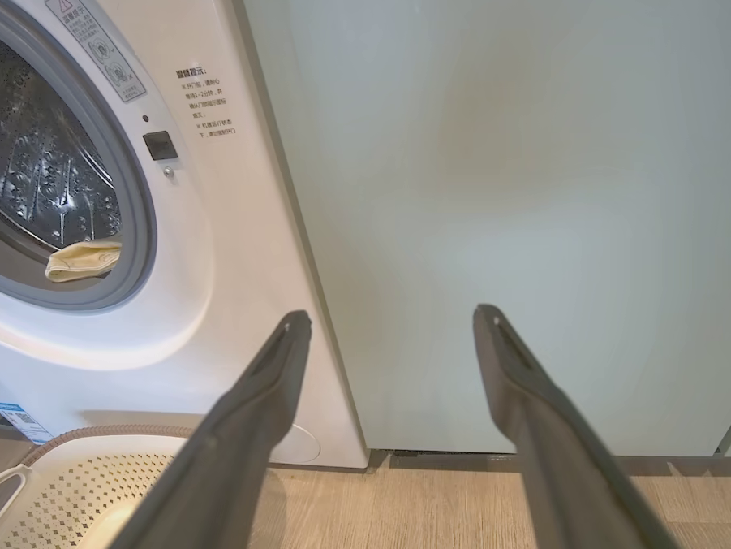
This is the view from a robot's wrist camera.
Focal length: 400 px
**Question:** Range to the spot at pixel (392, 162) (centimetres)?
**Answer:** The camera is 28.8 cm from the spot at pixel (392, 162).

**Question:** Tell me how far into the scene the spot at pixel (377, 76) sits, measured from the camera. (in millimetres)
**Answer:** 256 mm from the camera.

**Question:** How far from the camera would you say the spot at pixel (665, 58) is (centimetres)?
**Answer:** 21.9 cm.

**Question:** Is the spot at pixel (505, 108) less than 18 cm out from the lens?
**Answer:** nope

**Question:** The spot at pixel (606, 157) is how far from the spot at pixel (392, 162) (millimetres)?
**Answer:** Approximately 150 mm.

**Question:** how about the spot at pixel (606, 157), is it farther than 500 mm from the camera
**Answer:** nope

